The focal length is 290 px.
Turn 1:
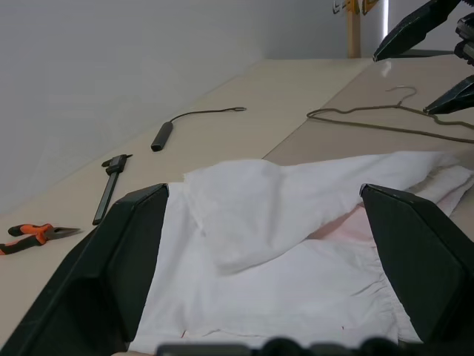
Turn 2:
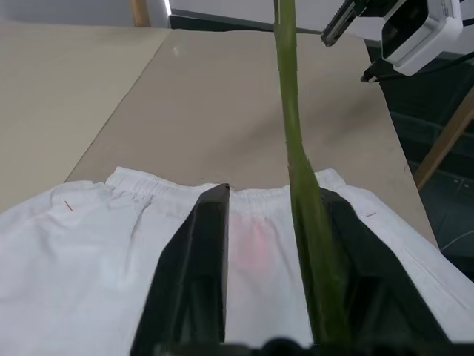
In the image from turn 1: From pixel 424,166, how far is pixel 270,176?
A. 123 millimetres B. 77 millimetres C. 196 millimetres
C.
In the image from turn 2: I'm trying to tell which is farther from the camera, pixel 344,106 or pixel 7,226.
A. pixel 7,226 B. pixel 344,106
B.
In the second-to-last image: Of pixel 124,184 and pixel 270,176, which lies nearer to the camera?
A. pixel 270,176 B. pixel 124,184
A.
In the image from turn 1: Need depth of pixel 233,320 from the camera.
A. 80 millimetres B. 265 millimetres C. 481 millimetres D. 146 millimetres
B.
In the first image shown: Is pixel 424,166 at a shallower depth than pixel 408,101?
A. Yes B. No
A.
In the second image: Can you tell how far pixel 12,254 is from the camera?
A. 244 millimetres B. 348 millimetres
A.
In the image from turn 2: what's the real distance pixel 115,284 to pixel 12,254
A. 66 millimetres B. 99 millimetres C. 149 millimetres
B.
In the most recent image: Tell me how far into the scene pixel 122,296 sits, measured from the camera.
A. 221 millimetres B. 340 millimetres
A.
